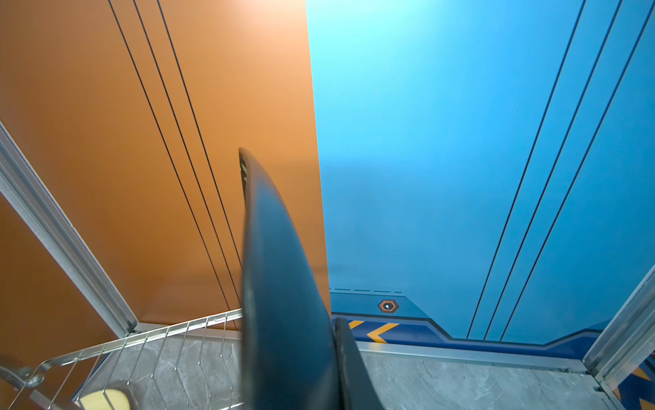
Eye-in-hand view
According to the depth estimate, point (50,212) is 0.51 m from the camera.
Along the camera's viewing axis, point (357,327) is 0.58 m out.
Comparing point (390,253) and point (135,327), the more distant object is point (135,327).
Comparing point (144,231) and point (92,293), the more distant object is point (92,293).
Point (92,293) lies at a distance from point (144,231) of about 0.27 m.
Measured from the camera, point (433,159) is 0.36 m away.
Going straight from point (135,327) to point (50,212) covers 0.38 m.
